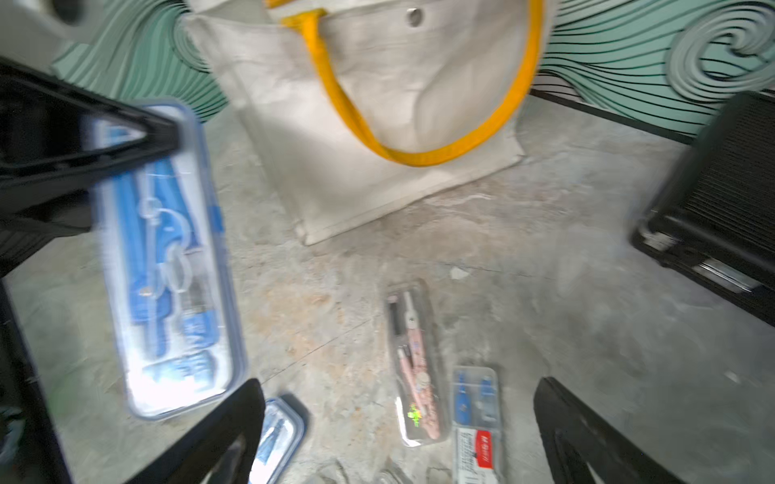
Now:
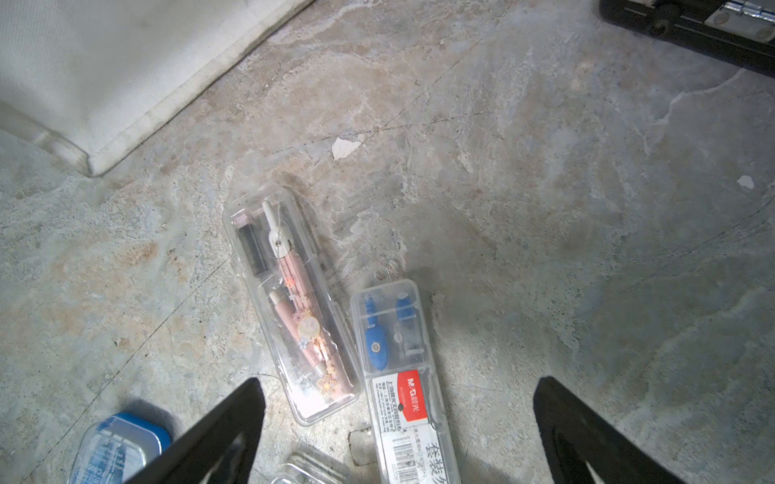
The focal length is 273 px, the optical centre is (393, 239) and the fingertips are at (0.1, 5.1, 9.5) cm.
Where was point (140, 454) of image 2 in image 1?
[290, 429]
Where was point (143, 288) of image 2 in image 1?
[314, 320]
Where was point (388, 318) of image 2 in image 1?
[474, 390]
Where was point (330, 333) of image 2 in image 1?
[434, 387]
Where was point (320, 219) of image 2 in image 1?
[435, 312]
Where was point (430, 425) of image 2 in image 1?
[494, 475]
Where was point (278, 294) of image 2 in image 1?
[404, 351]
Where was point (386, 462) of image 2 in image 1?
out of view
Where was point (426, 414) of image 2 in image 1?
[492, 466]
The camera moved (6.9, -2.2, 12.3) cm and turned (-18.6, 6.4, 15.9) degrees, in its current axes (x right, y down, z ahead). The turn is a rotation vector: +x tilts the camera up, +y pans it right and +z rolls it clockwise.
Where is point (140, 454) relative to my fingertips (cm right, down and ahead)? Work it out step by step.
Match in image 1: (290, 429)
Lens distortion: small
Corrected for the turn = (290, 429) rotated by (18.6, -6.4, -15.9) degrees = (312, 344)
Shift in x = 312 − 140 = 172 px
Pixels from centre = 312 − 393 = -81 px
Depth = (focal length × move right − pixels from centre × move ahead) ÷ shift = (273 × 6.9 − (-81) × 12.3) ÷ 172 = (1883.7 − (-996.3)) ÷ 172 = 2880 ÷ 172 = 16.7 cm
Right of the camera ≈ -15.6 cm
Down from the camera ≈ 12.3 cm
From the fingertips = (right, down, depth) − fingertips = (-15.6, 12.3, 16.7) − (0.1, 5.1, 9.5) = (-15.7, 7.2, 7.2) cm
Would the fingertips close on that exact spot? no
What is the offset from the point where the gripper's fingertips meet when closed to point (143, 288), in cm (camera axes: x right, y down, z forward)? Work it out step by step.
Match in image 1: (314, 320)
Lens distortion: small
Corrected for the turn = (314, 320) rotated by (18.6, -6.4, -15.9) degrees = (298, 253)
Shift in x = 298 − 143 = 155 px
Pixels from centre = 298 − 393 = -95 px
Depth = (focal length × move right − pixels from centre × move ahead) ÷ shift = (273 × 6.9 − (-95) × 12.3) ÷ 155 = (1883.7 − (-1168.5)) ÷ 155 = 3052.2 ÷ 155 = 19.7 cm
Right of the camera ≈ -18.2 cm
Down from the camera ≈ 3.3 cm
From the fingertips = (right, down, depth) − fingertips = (-18.2, 3.3, 19.7) − (0.1, 5.1, 9.5) = (-18.3, -1.8, 10.2) cm
Would the fingertips close on that exact spot? no
